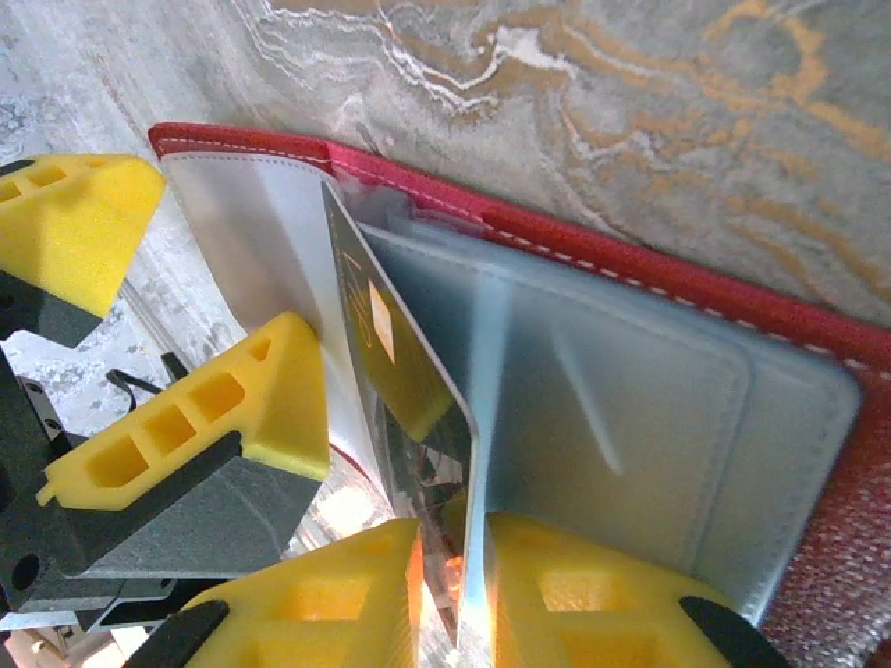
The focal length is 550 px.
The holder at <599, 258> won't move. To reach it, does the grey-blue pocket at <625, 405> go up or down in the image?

up

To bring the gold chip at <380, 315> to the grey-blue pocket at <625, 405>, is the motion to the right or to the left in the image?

right

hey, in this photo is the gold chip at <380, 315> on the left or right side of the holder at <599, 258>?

left

